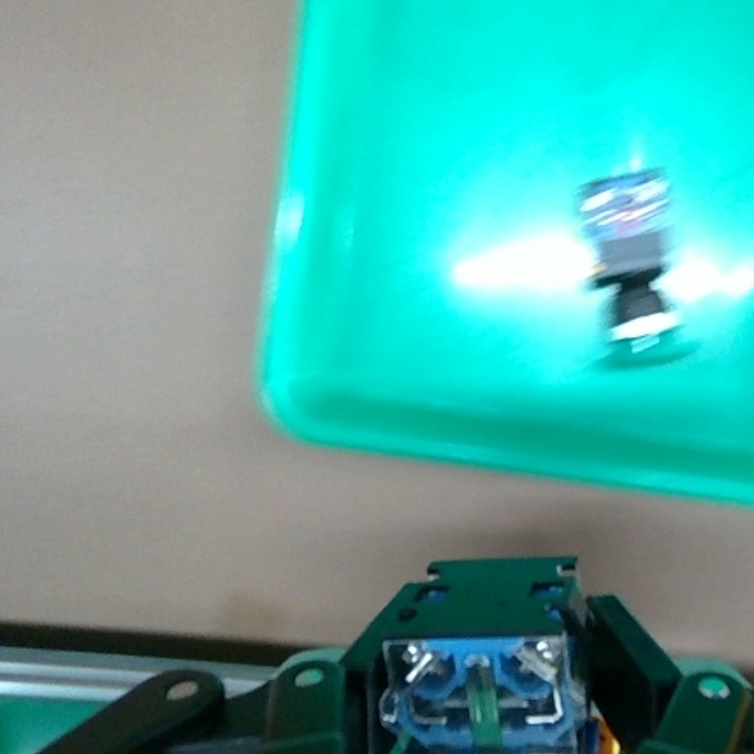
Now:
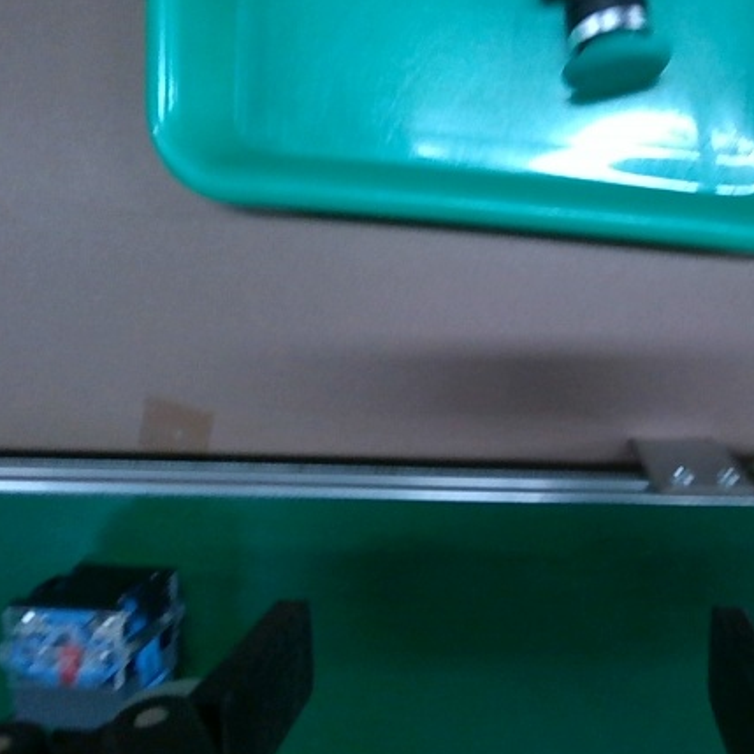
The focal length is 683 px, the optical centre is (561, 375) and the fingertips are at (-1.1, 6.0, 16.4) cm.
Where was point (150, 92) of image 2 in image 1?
[260, 351]
